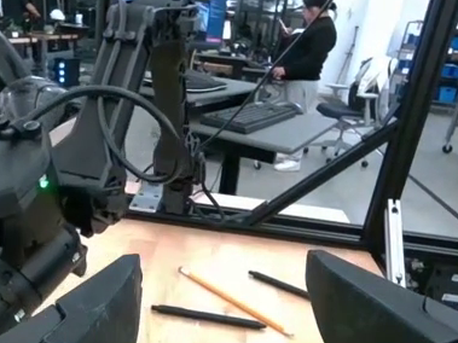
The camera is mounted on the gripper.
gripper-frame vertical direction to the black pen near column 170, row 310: down
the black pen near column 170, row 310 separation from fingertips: 40.8 cm
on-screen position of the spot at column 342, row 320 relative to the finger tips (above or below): below
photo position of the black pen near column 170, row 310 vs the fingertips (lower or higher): lower
